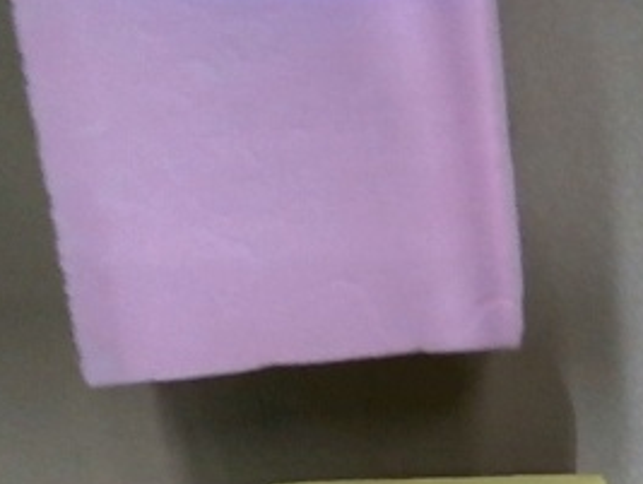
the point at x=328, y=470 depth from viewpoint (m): 0.19
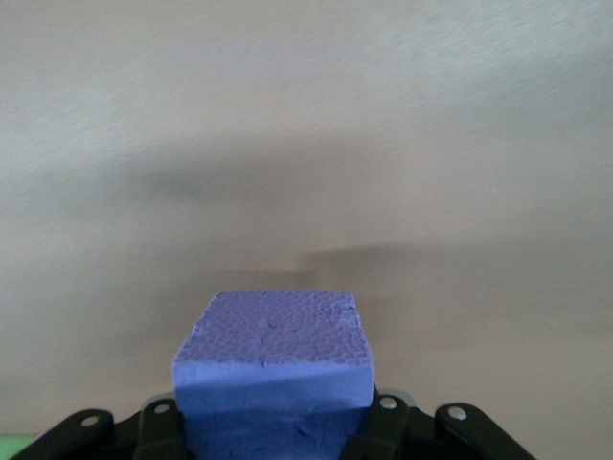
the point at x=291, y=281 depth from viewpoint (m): 0.21
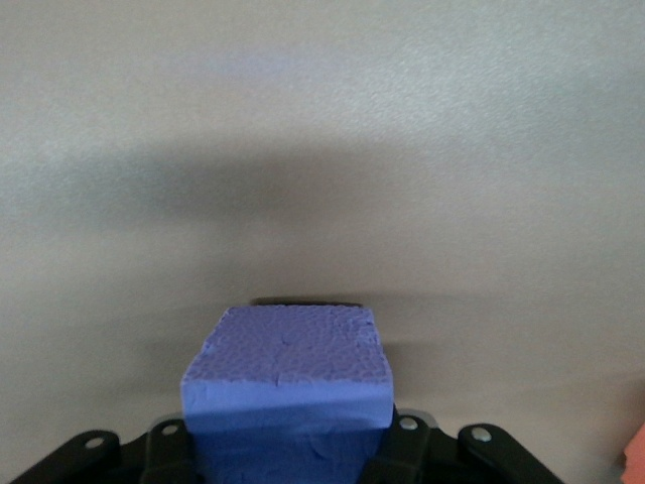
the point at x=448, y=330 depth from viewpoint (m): 0.16
